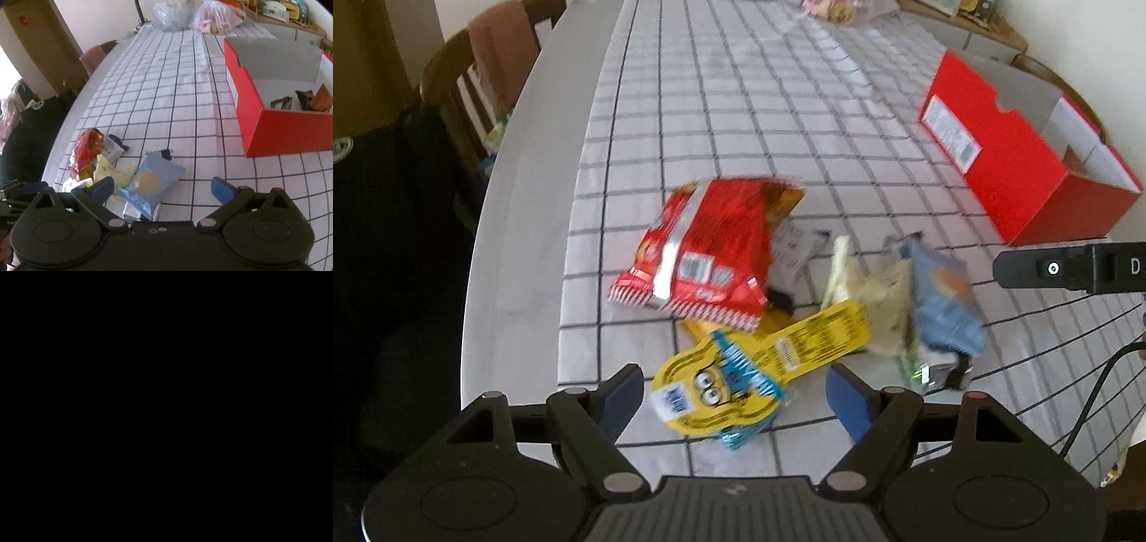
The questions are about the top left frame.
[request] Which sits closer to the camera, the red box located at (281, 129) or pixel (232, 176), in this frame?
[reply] red box located at (281, 129)
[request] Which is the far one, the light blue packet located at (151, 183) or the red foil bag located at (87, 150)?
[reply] red foil bag
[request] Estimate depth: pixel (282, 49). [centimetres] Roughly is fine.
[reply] 21
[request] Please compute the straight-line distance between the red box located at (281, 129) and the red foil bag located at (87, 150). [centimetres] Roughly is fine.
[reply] 29
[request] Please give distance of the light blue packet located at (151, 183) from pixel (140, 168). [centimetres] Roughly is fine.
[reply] 3
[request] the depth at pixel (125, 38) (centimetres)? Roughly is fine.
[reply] 74
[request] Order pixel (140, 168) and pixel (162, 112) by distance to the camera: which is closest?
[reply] pixel (140, 168)
